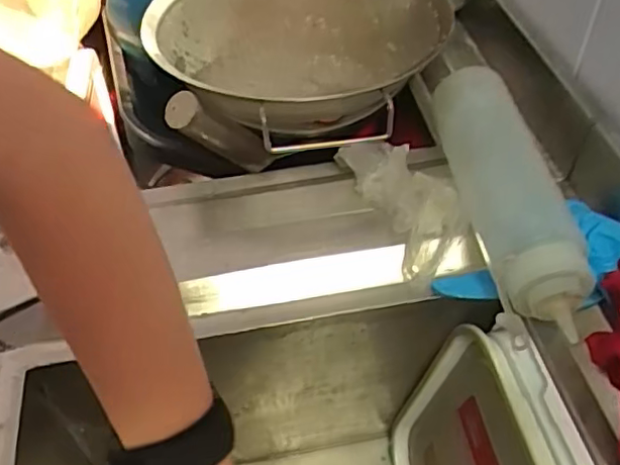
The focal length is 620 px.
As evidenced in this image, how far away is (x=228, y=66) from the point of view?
0.635 m

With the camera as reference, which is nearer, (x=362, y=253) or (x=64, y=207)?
(x=64, y=207)

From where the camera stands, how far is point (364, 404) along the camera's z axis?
0.610 metres

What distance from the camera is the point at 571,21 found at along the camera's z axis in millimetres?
556

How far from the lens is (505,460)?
46.9cm

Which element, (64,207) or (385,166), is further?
(385,166)

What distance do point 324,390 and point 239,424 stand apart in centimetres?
8.5

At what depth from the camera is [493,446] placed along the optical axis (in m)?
0.478

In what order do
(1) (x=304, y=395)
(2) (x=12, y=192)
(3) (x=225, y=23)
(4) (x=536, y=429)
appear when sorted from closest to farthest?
(2) (x=12, y=192)
(4) (x=536, y=429)
(1) (x=304, y=395)
(3) (x=225, y=23)

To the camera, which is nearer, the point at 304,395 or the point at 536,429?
the point at 536,429

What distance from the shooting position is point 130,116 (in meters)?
0.634

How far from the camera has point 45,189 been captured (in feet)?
0.837

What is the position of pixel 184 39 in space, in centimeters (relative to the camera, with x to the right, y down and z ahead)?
(-12.4, -19.0, 61.6)

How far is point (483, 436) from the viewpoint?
0.486 m

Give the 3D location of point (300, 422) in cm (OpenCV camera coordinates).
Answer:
(-0.9, 18.5, 60.9)

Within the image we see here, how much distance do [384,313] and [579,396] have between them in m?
0.149

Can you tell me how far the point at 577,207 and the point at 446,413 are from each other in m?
0.221

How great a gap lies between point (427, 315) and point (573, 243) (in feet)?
0.442

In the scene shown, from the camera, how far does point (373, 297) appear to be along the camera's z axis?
487mm

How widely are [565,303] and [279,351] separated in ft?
0.714

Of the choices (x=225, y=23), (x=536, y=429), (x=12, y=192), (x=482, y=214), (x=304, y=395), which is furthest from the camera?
(x=225, y=23)

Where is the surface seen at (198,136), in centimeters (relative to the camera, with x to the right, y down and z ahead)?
(-9.0, -7.7, 50.4)

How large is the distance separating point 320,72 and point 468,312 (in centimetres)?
29.4
